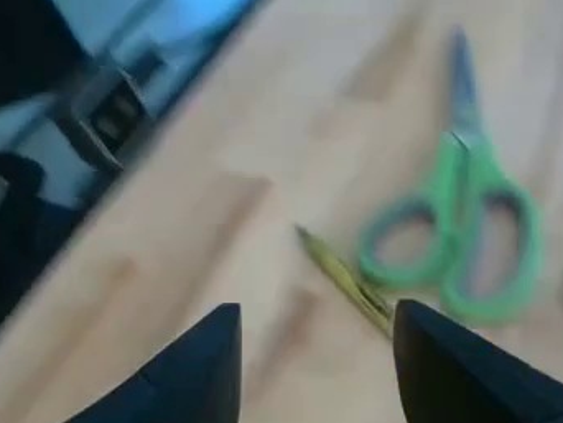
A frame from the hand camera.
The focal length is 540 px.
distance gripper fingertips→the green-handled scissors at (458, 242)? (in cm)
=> Around 14 cm.
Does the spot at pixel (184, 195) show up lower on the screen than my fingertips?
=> No.
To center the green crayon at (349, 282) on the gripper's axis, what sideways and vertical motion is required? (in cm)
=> 3 cm right and 5 cm down.
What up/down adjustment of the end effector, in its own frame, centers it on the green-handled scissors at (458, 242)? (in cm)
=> 3 cm down.
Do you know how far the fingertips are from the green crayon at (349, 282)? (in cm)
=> Around 13 cm.
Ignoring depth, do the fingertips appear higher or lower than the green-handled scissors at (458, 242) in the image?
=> Lower.
